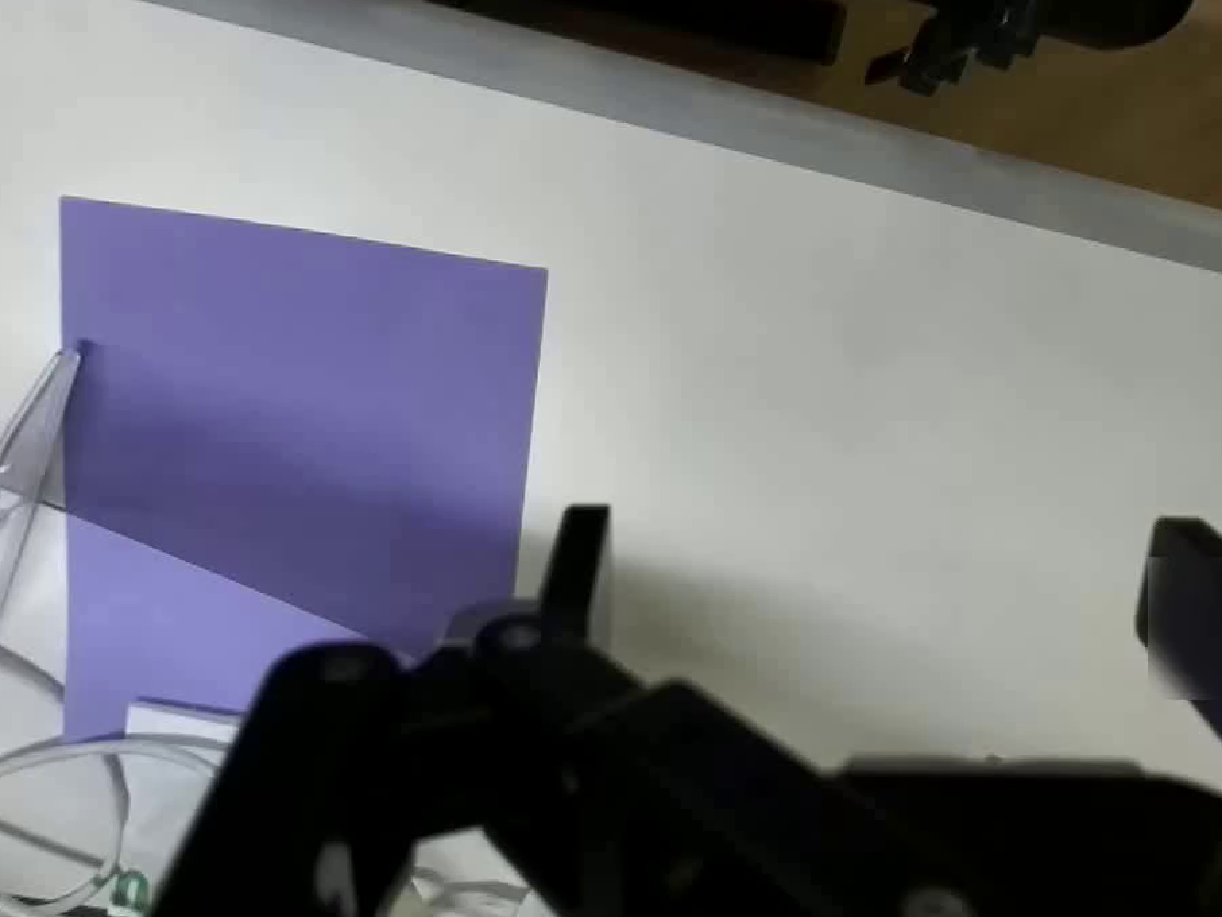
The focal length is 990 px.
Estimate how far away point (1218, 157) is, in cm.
160.0
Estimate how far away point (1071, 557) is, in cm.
62.9
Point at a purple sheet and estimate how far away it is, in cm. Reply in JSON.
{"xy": [305, 402], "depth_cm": 56.2}
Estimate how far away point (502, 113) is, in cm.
52.8
